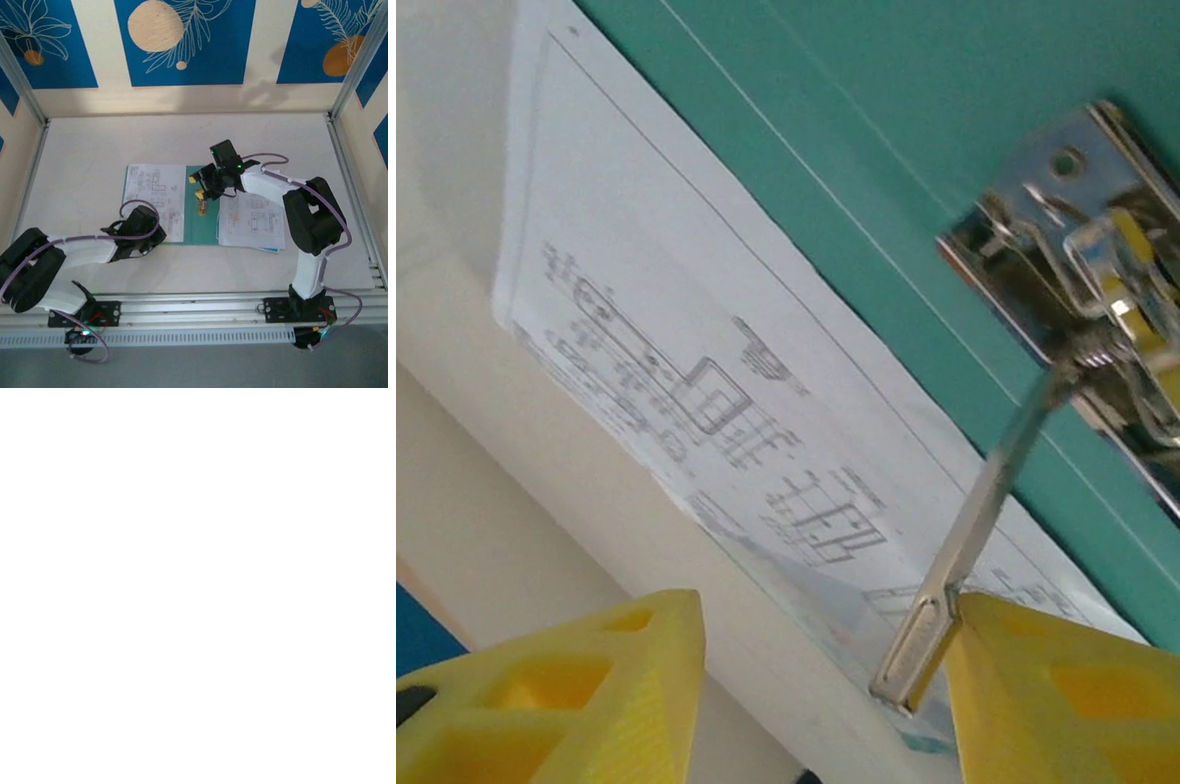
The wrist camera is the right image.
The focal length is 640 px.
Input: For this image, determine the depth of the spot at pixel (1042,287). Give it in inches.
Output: About 4.3 inches.
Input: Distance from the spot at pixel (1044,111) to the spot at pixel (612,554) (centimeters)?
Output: About 51.1 centimeters.
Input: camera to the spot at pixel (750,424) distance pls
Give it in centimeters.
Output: About 22.2 centimeters.
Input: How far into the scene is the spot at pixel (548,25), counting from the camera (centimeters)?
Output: About 15.6 centimeters.
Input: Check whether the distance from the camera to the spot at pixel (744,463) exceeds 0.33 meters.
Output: No.
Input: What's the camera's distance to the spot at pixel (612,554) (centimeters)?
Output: About 53.7 centimeters.
